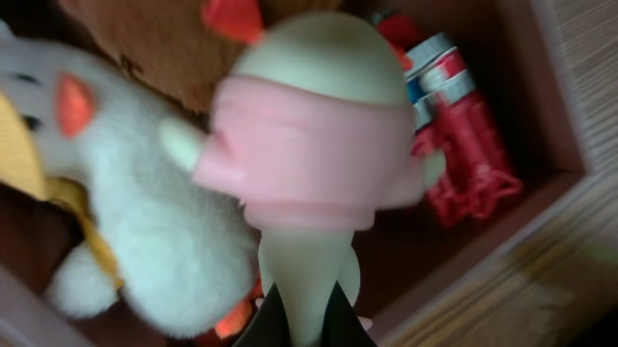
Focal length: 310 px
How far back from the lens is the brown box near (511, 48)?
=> 0.124 m or so.
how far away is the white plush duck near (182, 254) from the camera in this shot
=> Estimated at 0.110 m.
